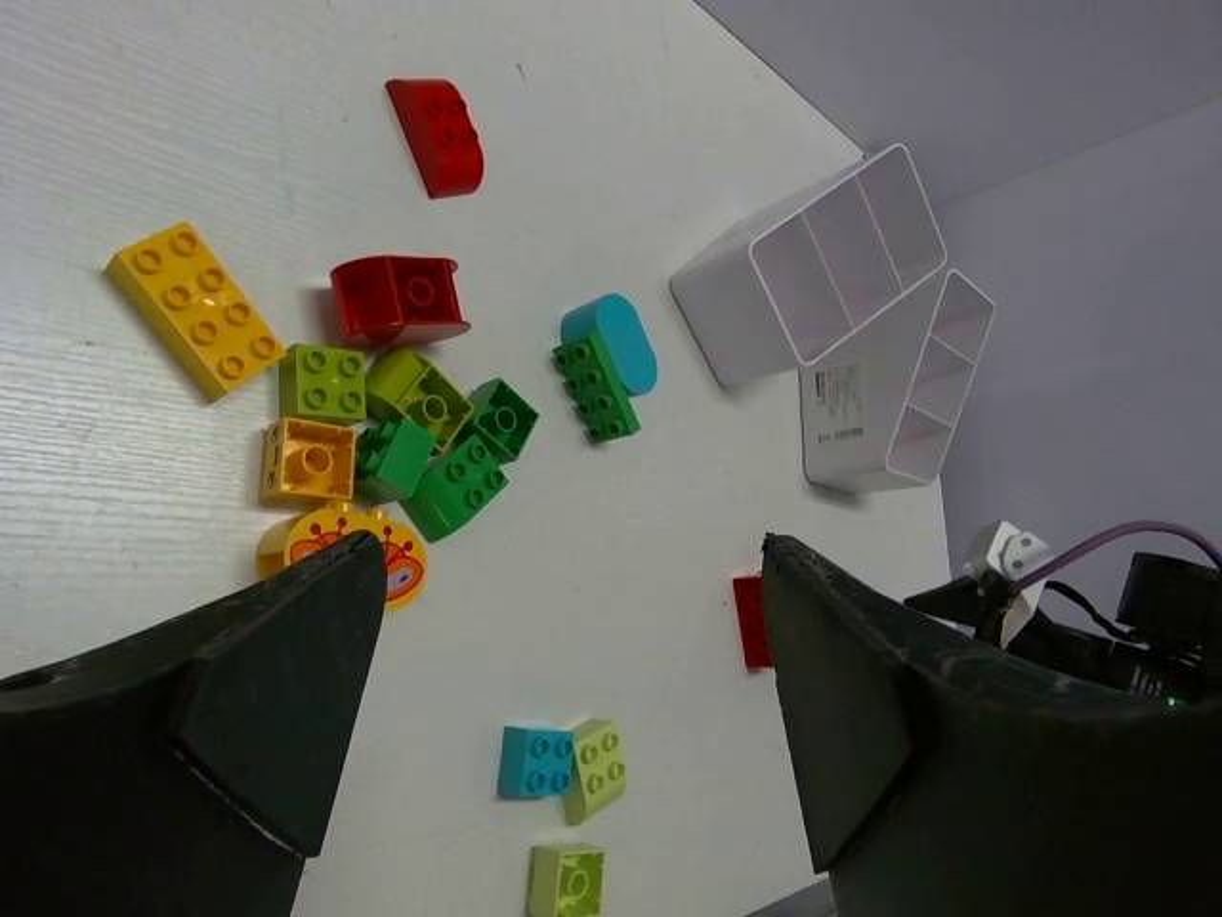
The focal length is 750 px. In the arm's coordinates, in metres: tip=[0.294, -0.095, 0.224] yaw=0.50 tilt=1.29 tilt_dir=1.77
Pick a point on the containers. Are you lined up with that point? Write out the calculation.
Containers: pixel (711, 329)
Spot straight below the gripper: (202, 612)
Offset right in the picture ≈ 0.302 m
Offset up in the picture ≈ 0.217 m
Picture right, in the arm's axes = (cos(yaw), sin(yaw)) = (cos(0.50), sin(0.50)) = (0.878, 0.479)
Picture up, in the arm's axes = (-sin(yaw), cos(yaw)) = (-0.479, 0.878)
Move = offset right · picture right + offset up · picture up = 0.302 · (0.878, 0.479) + 0.217 · (-0.479, 0.878) = (0.161, 0.335) m
Target = tip + move = (0.294, -0.095) + (0.161, 0.335) = (0.455, 0.240) m
Distance to move = √(0.161² + 0.335²) = 0.372 m
Lined up (within 0.02 m)? 0.372 ≥ 0.02, so no
